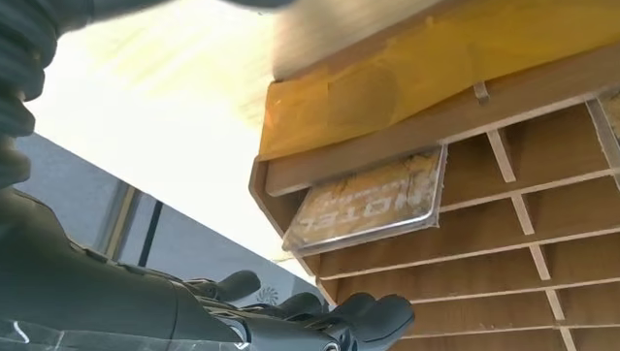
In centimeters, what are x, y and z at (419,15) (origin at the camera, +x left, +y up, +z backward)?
(-4.7, 6.8, -18.2)

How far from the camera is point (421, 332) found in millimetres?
209

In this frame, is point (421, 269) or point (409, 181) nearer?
point (409, 181)

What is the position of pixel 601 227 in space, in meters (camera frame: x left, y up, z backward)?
(-0.103, -0.018, -0.145)

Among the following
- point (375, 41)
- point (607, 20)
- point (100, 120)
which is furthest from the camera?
point (100, 120)

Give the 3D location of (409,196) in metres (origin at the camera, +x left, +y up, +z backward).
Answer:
(-0.031, -0.007, -0.130)

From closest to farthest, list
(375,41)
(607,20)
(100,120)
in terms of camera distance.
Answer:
(607,20)
(375,41)
(100,120)

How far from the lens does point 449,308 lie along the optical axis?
206mm

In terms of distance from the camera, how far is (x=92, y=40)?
0.203 meters

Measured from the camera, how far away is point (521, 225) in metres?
0.161

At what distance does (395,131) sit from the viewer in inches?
6.23

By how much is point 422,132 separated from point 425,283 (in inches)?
3.18

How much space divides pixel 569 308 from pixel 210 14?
0.204m

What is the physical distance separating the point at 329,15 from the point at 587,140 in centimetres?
11.3

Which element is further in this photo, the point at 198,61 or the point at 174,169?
the point at 174,169

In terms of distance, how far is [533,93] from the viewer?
0.434 ft

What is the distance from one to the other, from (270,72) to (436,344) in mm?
171

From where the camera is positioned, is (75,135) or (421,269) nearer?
(421,269)

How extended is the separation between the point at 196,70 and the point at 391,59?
0.328 ft

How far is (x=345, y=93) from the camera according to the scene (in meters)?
0.185

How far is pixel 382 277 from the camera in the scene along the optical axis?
8.20 inches

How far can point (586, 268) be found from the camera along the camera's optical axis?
161mm

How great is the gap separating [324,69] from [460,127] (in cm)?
8.3
